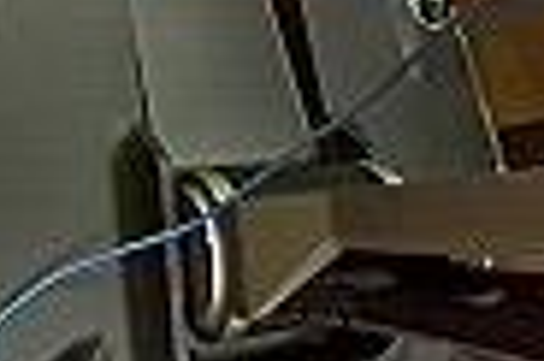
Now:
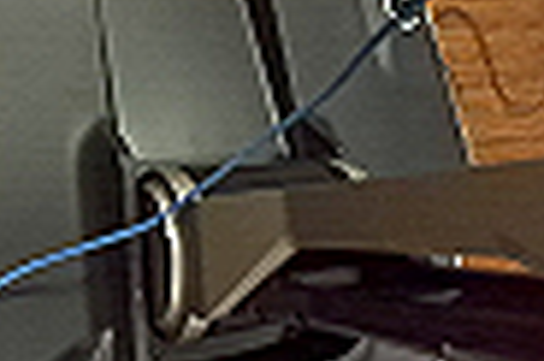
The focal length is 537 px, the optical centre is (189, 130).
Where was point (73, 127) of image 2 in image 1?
[109, 132]
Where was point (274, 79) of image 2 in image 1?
[304, 85]
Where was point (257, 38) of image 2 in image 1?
[286, 46]
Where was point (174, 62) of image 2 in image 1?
[205, 66]
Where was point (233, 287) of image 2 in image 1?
[275, 287]
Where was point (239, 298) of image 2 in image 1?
[282, 299]
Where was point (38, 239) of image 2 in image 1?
[78, 240]
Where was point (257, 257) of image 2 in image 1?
[300, 258]
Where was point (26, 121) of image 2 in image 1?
[64, 126]
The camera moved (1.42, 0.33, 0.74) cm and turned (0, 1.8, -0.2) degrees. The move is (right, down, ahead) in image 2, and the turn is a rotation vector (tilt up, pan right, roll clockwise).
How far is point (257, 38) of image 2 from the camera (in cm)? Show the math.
Same point in image 1: (286, 46)
Lens distortion: small
Corrected for the turn = (286, 46) rotated by (0, -1.8, 0.2) degrees = (269, 47)
Shift in x = 269 − 257 = 12 px
Pixels from centre = 269 − 189 = 80 px
Depth = (focal length × move right − pixels from centre × move ahead) / shift = (537 × 1.42 − 80 × 0.74) / 12 = (762.54 − 59.2) / 12 = 703.34 / 12 = 58.6 cm
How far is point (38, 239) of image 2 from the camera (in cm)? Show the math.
Same point in image 1: (78, 240)
Lens distortion: small
Corrected for the turn = (78, 240) rotated by (0, -1.8, 0.2) degrees = (60, 240)
Shift in x = 60 − 38 = 22 px
Pixels from centre = 60 − 189 = -129 px
Depth = (focal length × move right − pixels from centre × move ahead) / shift = (537 × 1.42 − (-129) × 0.74) / 22 = (762.54 − (-95.46)) / 22 = 858 / 22 = 39.0 cm
